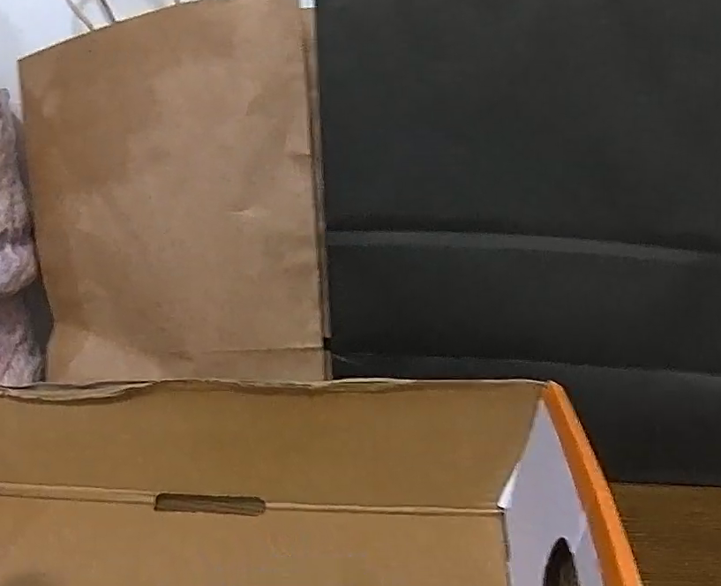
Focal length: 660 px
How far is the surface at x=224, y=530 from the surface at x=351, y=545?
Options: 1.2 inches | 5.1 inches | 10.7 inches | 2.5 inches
2.5 inches
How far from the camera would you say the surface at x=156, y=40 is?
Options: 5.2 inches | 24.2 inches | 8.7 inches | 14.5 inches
14.5 inches
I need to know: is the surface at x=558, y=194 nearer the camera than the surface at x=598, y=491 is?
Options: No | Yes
No
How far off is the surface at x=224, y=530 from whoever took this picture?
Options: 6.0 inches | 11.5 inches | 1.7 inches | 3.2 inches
11.5 inches
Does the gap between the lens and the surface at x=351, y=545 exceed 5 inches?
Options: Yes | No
Yes
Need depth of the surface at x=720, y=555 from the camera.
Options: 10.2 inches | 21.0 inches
10.2 inches
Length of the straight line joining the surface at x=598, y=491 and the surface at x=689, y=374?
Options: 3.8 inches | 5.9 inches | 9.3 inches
5.9 inches
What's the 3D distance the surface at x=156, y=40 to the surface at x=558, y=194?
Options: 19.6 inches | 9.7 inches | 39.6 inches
9.7 inches
